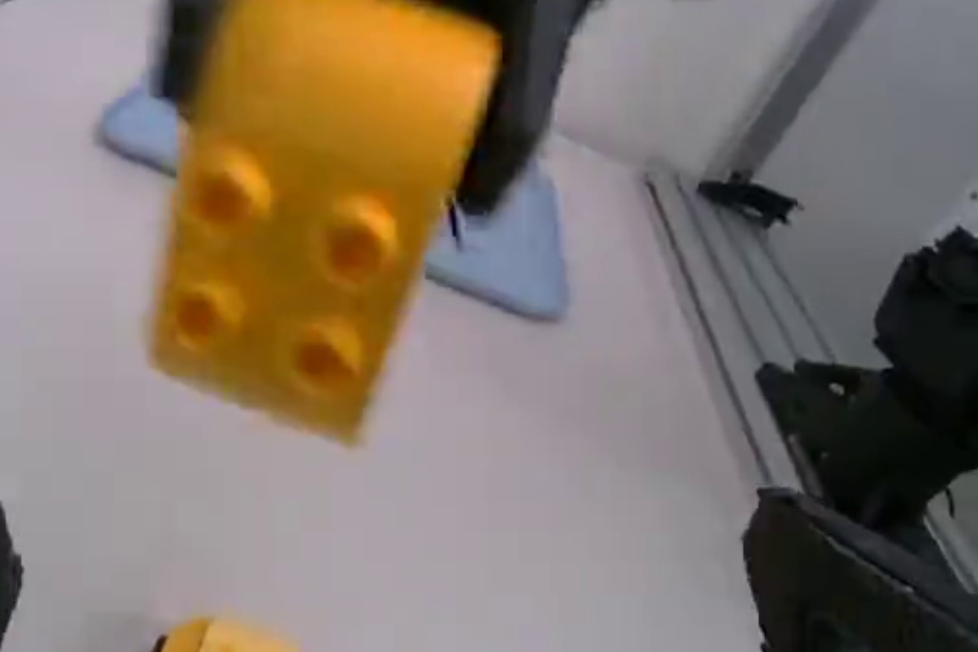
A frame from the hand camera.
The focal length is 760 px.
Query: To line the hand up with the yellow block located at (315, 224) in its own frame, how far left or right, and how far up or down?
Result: You'd move 1 cm to the left and 4 cm up.
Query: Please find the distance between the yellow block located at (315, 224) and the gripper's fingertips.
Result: 4 cm in a straight line.
